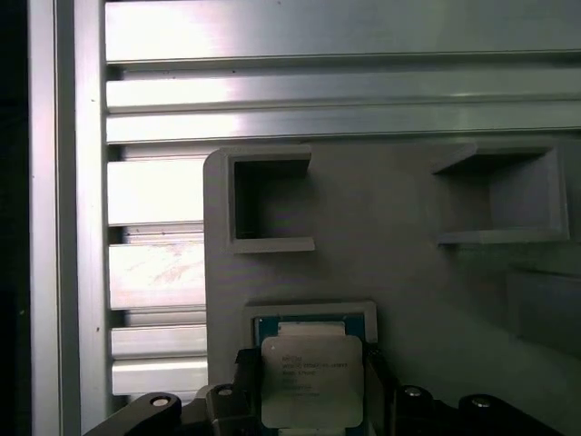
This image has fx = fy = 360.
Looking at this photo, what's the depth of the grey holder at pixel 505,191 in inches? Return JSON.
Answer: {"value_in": 6.2}
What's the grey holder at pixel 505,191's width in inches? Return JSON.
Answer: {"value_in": 1.9}
